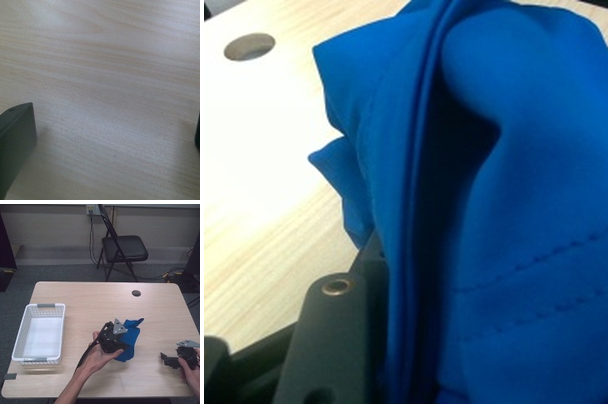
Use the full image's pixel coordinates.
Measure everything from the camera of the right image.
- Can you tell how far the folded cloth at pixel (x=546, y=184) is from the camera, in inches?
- 2.2 in.
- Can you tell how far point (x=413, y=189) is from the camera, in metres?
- 0.072 m.
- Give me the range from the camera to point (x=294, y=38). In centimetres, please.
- 38.5 cm.
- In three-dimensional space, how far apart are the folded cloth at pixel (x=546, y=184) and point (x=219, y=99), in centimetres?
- 34.5 cm.
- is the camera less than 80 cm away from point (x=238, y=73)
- Yes.
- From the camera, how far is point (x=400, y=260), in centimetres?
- 7.4 cm.
